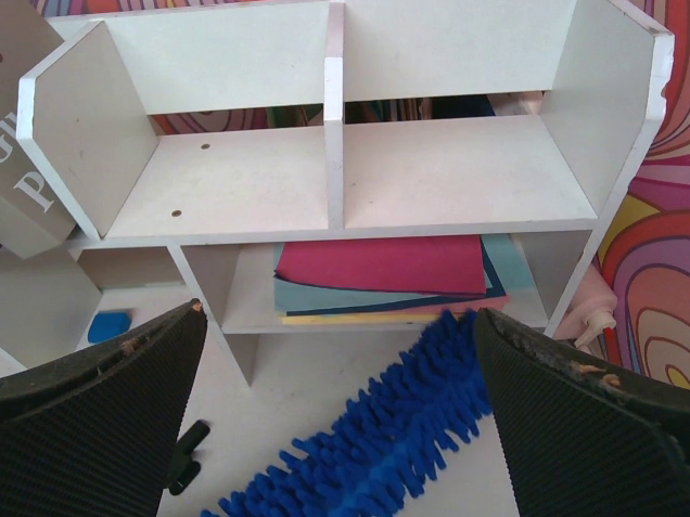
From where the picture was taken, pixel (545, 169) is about three hundred forty-six millimetres away.
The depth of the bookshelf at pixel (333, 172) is two hundred seventy-eight millimetres.
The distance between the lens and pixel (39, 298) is five hundred two millimetres.
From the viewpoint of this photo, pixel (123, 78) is three hundred sixty-two millimetres away.
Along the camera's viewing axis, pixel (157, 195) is three hundred fifty-nine millimetres out.
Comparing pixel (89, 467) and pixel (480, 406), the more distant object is pixel (480, 406).
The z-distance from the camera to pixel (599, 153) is three hundred two millimetres.
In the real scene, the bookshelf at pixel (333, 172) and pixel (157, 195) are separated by one hundred seventy millimetres, point to point.
